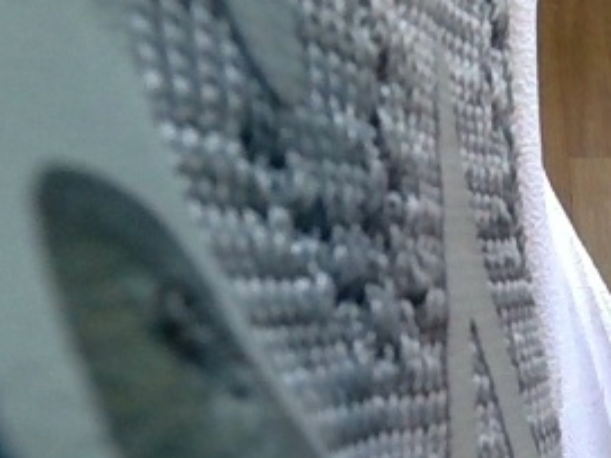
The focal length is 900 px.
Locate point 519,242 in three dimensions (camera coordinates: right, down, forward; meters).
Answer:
(0.020, 0.001, 0.084)

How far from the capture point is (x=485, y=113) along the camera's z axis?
82 mm

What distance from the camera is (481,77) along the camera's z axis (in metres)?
0.083

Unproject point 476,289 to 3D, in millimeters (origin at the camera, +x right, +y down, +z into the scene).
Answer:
(15, 5, 76)

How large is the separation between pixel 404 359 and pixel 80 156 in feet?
0.090

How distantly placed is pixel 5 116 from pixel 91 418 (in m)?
0.017

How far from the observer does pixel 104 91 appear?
0.185ft

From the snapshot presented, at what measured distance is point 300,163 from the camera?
0.065m

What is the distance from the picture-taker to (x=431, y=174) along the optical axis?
0.242 ft

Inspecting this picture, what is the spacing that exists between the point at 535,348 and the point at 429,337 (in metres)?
0.017

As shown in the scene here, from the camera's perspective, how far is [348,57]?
0.069 m

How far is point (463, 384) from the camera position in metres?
0.071

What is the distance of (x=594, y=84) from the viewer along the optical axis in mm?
643

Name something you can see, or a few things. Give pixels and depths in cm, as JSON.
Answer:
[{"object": "sneaker", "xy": [382, 256], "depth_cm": 6.8}]
